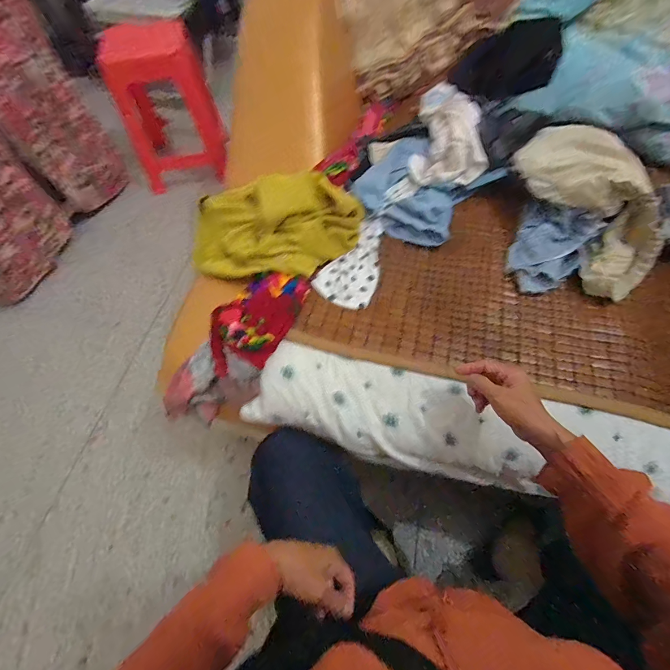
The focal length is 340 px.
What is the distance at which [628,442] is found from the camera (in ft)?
1.646

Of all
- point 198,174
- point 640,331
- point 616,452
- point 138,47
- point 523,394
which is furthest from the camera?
point 198,174

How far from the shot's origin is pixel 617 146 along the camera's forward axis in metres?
0.575

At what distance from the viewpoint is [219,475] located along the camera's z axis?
888 millimetres

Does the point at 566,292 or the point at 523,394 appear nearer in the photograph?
the point at 523,394

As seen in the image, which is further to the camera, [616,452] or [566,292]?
[566,292]

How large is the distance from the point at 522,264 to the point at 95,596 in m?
1.157

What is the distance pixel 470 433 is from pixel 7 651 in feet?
3.488

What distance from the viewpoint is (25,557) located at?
0.804m

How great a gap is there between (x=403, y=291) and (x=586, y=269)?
0.318m

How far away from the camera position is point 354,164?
752 mm

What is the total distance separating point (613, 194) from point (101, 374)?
4.325ft

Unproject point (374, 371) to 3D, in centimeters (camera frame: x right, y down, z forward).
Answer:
(6.5, 6.2, 56.1)

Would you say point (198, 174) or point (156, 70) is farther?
point (198, 174)

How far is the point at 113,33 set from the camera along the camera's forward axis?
1.154 meters

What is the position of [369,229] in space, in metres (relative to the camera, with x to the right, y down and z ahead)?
(0.072, -0.218, 0.701)

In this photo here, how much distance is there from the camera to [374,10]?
81.3 centimetres

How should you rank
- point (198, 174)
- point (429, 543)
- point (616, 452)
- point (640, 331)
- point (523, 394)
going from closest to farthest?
1. point (523, 394)
2. point (616, 452)
3. point (640, 331)
4. point (429, 543)
5. point (198, 174)

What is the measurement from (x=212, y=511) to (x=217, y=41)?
2114 millimetres

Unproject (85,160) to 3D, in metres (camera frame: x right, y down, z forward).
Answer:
(-0.907, -0.634, 1.238)

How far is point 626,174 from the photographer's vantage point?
536mm

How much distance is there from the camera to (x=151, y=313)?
1145mm

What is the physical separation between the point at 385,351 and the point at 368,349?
0.098ft
